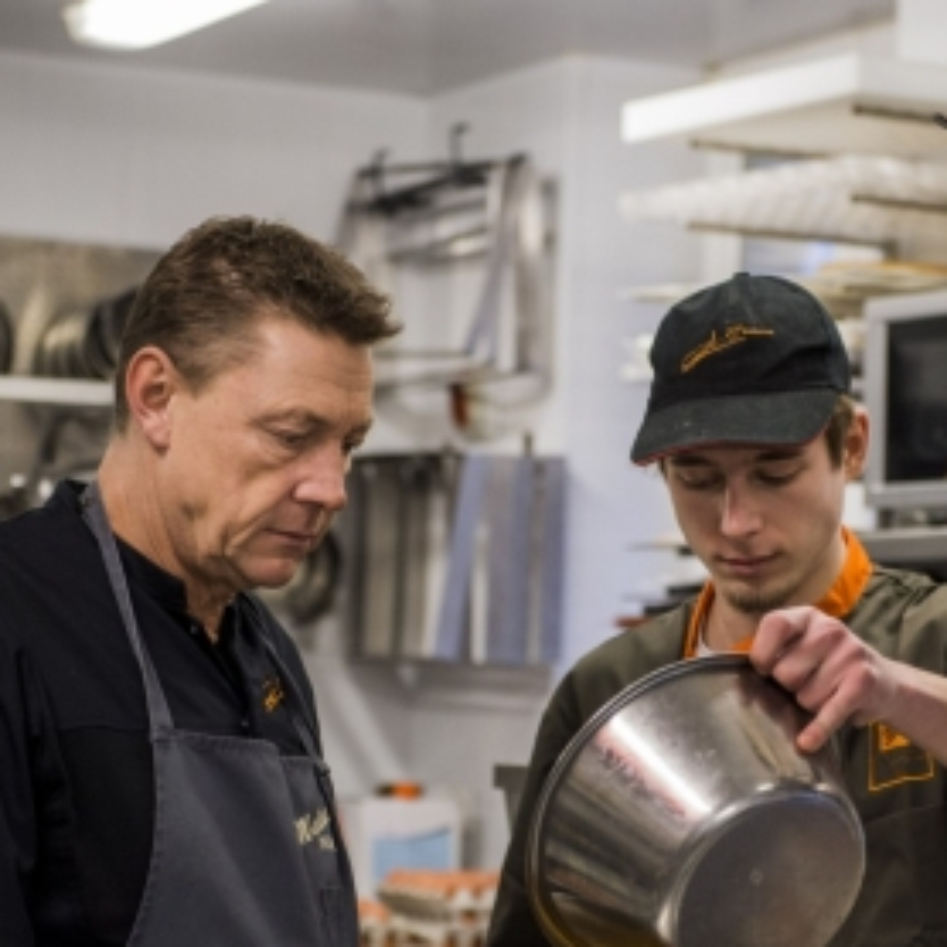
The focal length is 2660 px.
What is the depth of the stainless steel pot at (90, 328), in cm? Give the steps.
Edges: (32, 370), (135, 289)
True span ≈ 32.5 cm
Span in the image = √((135 − 32)² + (370 − 289)²) = 131 px
Depth = focal length × true span / span in the image = 2660 × 32.5 / 131 = 659.9 cm
